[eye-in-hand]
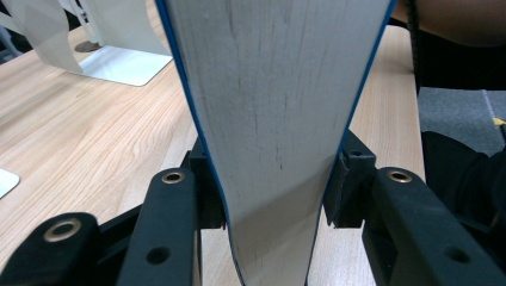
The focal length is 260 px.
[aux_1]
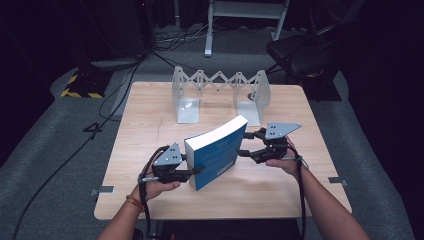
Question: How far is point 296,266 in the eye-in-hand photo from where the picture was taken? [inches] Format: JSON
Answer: {"value_in": 4.4}

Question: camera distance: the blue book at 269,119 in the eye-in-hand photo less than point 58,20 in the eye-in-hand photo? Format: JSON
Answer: {"value": true}

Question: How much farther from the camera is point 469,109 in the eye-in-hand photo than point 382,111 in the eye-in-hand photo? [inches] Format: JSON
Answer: {"value_in": 42.0}

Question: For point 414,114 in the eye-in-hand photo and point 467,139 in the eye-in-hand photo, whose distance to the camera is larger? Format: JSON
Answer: {"value": "point 467,139 in the eye-in-hand photo"}

